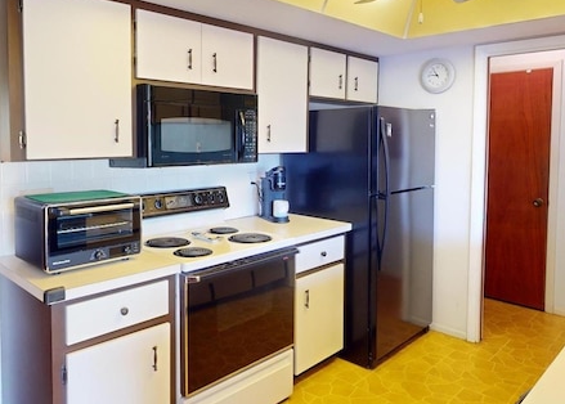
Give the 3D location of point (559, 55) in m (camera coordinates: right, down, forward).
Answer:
(2.19, -1.17, 4.18)

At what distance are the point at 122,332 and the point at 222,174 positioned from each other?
1.44 meters

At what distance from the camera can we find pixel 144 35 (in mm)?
2352

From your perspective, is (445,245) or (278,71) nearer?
(278,71)

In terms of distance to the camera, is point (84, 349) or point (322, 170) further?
point (322, 170)

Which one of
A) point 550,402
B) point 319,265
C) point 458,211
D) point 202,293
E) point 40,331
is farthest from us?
point 458,211

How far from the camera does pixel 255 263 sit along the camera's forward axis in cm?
250

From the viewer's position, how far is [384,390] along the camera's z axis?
2.99m

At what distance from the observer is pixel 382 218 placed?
3.22 meters

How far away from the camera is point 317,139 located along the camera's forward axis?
3.36 m

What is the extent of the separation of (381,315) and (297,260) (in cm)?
81

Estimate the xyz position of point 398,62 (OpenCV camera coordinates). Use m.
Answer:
(0.89, -1.08, 3.95)

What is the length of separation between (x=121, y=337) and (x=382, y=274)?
6.01 feet

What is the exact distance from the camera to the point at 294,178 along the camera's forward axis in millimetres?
3547

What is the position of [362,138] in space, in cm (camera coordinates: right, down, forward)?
(48, -39, 312)

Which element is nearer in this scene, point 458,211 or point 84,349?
point 84,349

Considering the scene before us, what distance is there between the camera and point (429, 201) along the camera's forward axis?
3754 millimetres

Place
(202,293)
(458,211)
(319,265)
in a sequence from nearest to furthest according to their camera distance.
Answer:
(202,293)
(319,265)
(458,211)

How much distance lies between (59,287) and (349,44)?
100.0 inches

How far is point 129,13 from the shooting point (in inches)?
89.6

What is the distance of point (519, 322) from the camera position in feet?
13.7

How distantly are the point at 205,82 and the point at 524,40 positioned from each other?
7.17ft

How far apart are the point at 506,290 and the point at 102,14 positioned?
4054 mm
